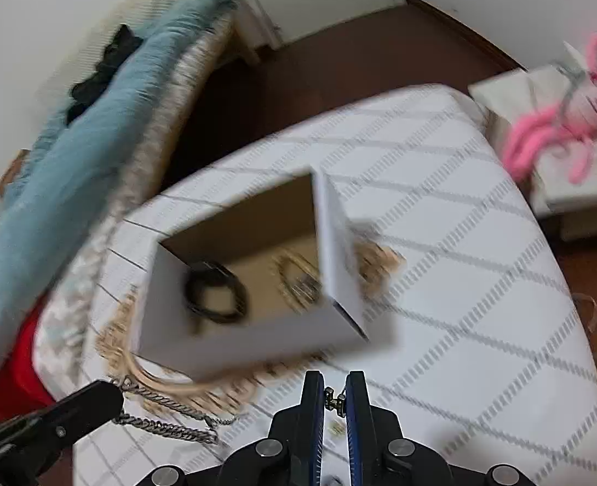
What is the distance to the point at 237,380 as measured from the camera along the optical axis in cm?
26.9

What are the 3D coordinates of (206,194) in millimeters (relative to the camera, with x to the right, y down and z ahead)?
(-126, -69, 451)

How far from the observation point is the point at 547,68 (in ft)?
1.965

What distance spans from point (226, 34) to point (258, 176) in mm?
1503

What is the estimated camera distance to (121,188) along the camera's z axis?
65.1 cm

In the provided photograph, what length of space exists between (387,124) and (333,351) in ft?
0.860

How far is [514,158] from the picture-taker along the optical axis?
0.537 m

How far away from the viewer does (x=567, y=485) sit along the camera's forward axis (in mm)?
115

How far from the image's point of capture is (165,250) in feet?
1.055

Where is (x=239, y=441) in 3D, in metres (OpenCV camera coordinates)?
(-0.052, 0.157, 0.236)

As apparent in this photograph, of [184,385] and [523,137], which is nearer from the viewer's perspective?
[184,385]

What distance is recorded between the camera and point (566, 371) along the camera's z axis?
156 mm

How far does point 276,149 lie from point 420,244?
0.248 m

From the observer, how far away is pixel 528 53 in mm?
773

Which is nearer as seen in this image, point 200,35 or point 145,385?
point 145,385

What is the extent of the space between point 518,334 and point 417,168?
18.5 centimetres

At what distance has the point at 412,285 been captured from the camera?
24.6 centimetres

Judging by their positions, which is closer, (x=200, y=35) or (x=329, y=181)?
(x=329, y=181)

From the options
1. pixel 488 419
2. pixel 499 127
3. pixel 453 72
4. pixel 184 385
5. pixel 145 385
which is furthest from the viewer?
pixel 453 72

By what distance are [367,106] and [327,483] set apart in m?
0.409

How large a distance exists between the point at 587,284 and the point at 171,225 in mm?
791

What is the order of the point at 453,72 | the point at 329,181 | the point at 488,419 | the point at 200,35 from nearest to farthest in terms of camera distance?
the point at 488,419, the point at 329,181, the point at 453,72, the point at 200,35

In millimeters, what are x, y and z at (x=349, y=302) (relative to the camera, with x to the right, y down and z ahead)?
(32, 38, 213)
